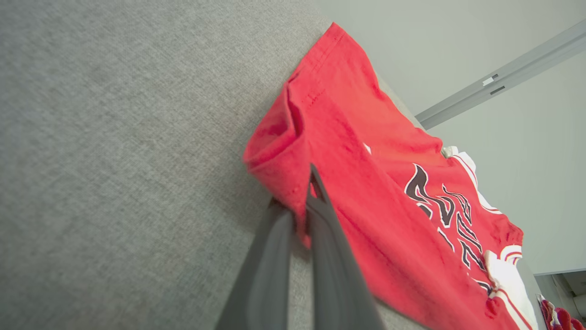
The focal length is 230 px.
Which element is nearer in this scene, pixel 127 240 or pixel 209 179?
pixel 127 240

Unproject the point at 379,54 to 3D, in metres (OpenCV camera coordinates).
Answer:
(0.236, -0.284, 0.621)

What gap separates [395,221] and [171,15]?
0.19 meters

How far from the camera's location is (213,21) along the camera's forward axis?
0.485ft

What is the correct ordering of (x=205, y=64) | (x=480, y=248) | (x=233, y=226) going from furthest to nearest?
(x=480, y=248)
(x=205, y=64)
(x=233, y=226)

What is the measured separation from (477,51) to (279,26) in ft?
1.98

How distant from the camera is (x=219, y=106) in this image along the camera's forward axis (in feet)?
0.40

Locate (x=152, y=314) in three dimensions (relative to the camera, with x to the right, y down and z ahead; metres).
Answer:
(-0.050, 0.056, 0.075)

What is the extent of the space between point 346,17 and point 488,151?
1.992 ft

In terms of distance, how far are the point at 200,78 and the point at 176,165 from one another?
5.3 cm

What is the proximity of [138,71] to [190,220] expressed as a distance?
7.5 cm

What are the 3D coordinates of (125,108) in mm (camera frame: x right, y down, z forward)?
(-73, -20, 94)

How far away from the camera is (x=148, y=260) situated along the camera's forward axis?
0.263 ft

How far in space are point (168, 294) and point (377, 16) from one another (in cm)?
68.7

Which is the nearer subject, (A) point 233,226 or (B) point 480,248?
(A) point 233,226

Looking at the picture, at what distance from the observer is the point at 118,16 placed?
0.357 ft

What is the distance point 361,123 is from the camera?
19.9 centimetres

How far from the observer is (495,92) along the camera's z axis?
1.936 feet

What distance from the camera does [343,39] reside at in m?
0.24

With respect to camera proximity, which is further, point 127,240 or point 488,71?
point 488,71

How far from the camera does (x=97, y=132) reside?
0.09m

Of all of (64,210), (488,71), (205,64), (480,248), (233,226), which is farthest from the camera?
(488,71)

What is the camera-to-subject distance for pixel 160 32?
0.391 ft
